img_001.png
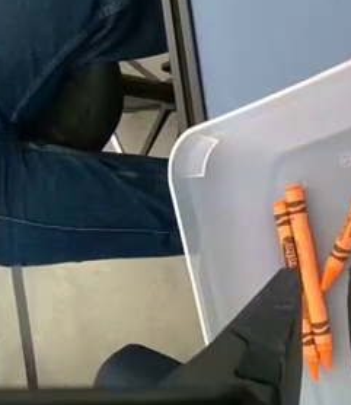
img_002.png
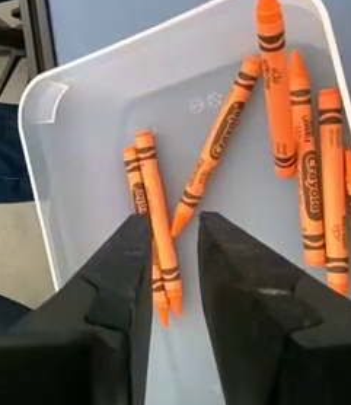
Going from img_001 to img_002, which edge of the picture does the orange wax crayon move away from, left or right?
right
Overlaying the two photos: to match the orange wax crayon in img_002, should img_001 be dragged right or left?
left
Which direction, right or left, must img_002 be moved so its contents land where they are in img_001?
right
